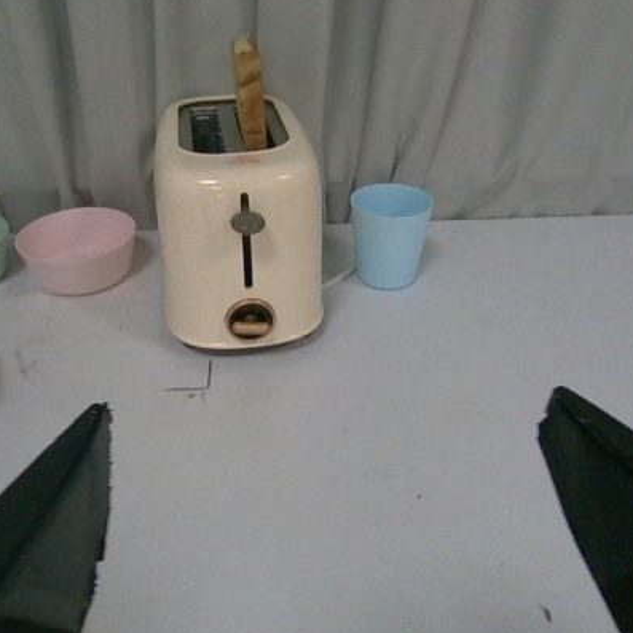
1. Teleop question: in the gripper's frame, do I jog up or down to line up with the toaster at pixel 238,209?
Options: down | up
down
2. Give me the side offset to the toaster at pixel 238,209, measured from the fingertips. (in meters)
0.016m to the left
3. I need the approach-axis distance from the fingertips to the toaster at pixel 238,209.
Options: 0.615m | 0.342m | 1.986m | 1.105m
0.342m
